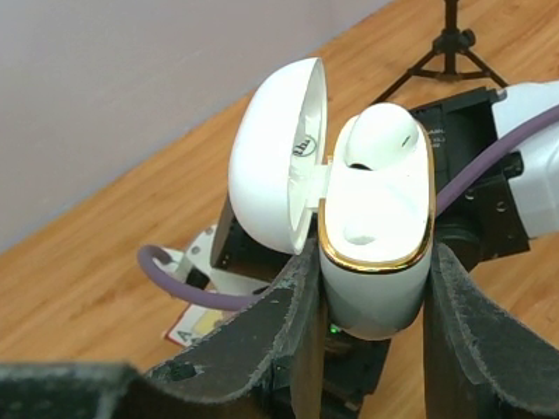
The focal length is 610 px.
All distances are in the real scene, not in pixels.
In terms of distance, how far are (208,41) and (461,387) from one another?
678mm

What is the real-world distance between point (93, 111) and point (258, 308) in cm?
60.7

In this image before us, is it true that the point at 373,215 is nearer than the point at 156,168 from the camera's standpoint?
Yes

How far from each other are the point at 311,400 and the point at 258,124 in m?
0.050

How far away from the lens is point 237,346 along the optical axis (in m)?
0.088

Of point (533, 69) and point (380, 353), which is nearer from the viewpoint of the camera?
point (380, 353)

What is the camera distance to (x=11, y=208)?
667 mm

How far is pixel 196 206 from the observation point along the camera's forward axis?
0.672m

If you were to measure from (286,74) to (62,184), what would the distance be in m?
0.609

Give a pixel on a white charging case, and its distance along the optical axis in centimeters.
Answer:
(378,247), 11.0 centimeters

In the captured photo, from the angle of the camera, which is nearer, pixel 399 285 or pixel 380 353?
pixel 399 285

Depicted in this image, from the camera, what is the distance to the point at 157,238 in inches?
25.76

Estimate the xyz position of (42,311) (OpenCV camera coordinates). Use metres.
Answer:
(-0.220, 0.096, 0.622)

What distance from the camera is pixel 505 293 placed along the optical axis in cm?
52.7

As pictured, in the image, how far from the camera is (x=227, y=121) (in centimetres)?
75.4

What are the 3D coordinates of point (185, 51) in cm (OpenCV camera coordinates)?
(-10.2, -17.8, 69.8)

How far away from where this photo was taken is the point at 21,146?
0.640 m

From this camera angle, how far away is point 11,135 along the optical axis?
627mm
